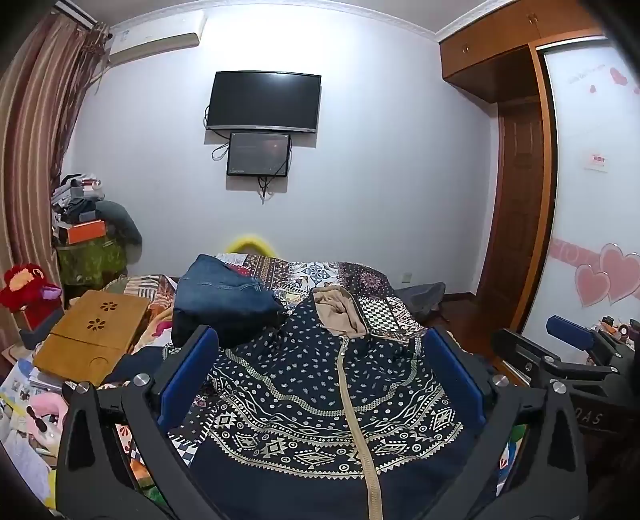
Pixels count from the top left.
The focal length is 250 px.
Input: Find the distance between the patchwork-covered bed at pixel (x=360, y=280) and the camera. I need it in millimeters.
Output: 974 mm.
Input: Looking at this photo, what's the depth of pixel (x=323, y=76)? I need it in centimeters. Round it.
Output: The camera is 137 cm from pixel (x=323, y=76).
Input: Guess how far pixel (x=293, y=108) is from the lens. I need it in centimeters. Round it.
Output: The depth is 135 cm.
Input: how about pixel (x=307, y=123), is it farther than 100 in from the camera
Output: No
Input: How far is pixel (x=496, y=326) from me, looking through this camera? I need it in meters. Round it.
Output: It's 1.63 m away.
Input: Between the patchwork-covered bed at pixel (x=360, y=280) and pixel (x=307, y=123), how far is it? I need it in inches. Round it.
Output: roughly 42 in
